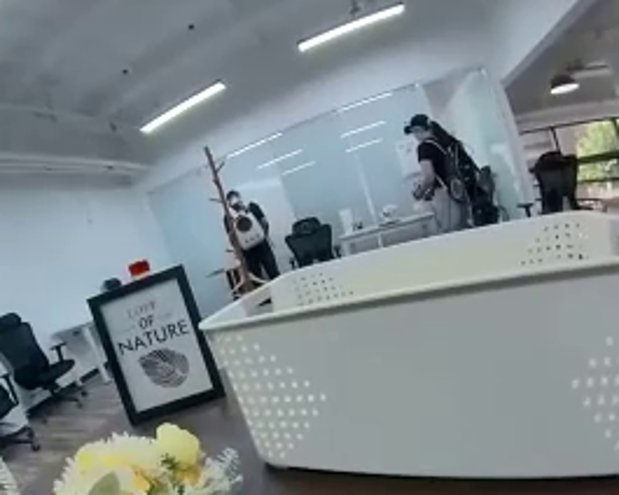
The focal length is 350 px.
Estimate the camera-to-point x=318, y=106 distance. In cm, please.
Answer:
519 cm
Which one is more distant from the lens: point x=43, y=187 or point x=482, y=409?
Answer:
point x=43, y=187
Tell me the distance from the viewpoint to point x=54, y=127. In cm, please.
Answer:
400 cm
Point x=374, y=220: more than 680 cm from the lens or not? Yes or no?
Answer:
no
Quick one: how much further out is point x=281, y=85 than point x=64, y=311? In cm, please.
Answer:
182 cm
